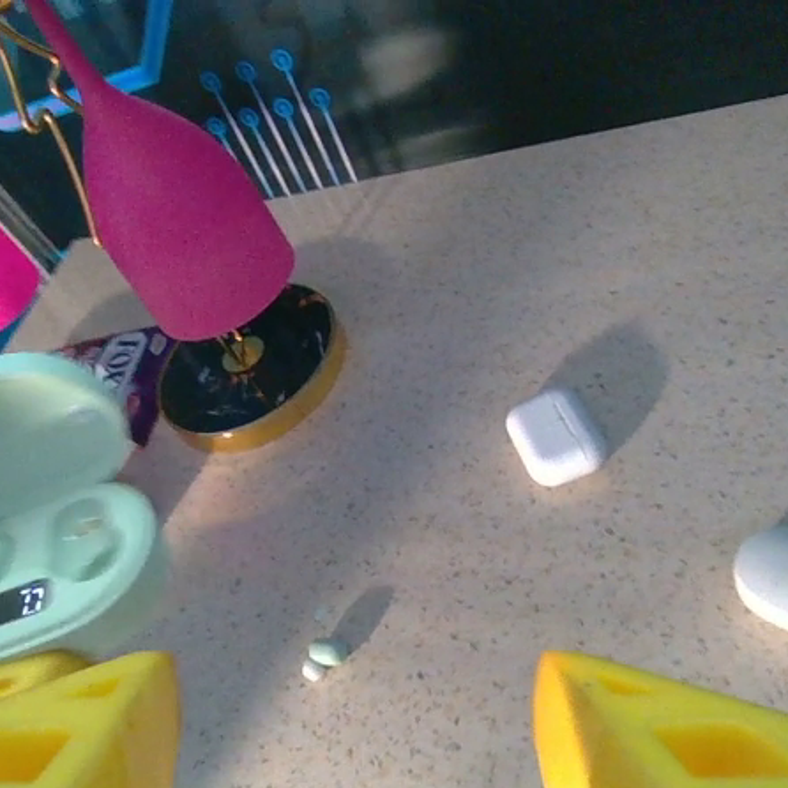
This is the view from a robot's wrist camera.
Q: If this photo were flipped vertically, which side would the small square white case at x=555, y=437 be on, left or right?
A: Right
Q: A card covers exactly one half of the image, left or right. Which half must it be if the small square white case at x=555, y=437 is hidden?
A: Right
